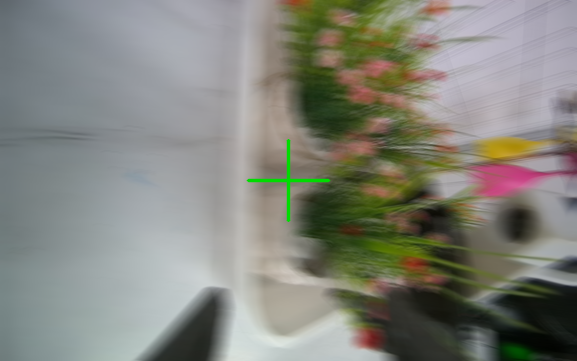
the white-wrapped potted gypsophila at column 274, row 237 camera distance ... 16 centimeters.
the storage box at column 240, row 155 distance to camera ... 16 centimeters.
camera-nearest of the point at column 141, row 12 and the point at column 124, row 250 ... The point at column 124, row 250.
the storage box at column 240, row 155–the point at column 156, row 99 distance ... 9 centimeters.
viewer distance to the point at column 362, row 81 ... 16 centimeters.
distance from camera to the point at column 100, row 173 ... 15 centimeters.
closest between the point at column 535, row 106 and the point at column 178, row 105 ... The point at column 178, row 105.
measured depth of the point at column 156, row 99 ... 17 centimeters.
